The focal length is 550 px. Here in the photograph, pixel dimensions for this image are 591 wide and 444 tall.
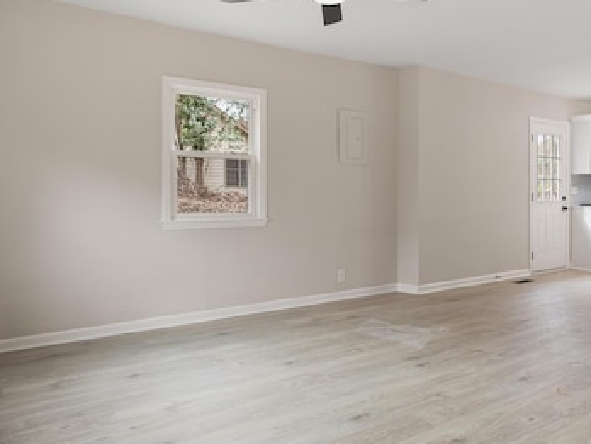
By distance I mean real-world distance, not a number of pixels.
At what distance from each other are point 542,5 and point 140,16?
10.6ft

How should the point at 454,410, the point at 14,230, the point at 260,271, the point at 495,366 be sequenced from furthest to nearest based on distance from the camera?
the point at 260,271
the point at 14,230
the point at 495,366
the point at 454,410

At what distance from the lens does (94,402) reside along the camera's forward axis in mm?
3268

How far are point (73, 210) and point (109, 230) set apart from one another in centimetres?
30

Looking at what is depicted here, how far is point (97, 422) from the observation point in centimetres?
299

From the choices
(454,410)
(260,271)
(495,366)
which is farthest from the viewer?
(260,271)

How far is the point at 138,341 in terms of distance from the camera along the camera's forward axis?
451cm

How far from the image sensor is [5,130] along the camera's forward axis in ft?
14.2

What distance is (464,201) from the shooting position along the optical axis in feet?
21.0

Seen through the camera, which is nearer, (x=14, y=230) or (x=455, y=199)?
(x=14, y=230)

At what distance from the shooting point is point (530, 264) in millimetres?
7127

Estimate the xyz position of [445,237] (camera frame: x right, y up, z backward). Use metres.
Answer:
(1.78, -0.18, -6.25)

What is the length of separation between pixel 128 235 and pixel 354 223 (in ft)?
7.52

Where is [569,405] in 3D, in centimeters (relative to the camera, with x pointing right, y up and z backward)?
(146, -98, -276)

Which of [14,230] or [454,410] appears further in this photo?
[14,230]

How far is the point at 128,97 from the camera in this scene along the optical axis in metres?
4.73

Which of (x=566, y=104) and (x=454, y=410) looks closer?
(x=454, y=410)

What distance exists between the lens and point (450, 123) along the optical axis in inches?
245

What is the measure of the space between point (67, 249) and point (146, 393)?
1667 millimetres

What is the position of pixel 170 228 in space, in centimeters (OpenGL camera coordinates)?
(-102, -5, -494)

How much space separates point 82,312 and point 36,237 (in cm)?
66

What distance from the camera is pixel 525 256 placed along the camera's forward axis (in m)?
7.07

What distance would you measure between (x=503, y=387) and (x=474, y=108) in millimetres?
4255
